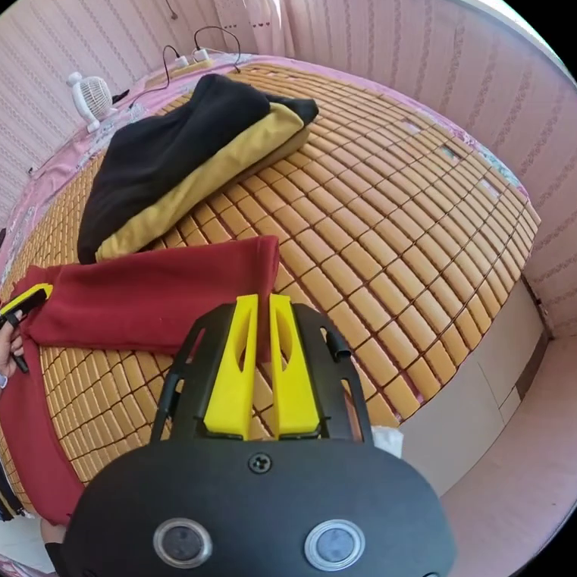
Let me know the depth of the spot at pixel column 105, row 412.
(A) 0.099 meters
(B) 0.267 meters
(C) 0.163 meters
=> C
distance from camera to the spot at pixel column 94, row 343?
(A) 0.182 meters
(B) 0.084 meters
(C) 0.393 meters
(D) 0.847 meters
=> A
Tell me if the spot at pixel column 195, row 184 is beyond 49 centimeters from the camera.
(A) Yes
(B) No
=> B
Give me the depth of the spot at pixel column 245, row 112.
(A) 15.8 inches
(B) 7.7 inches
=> B
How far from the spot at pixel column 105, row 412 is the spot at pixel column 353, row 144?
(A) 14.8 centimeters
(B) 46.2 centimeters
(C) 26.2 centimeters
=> B
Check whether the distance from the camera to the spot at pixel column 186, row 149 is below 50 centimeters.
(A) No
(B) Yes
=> B
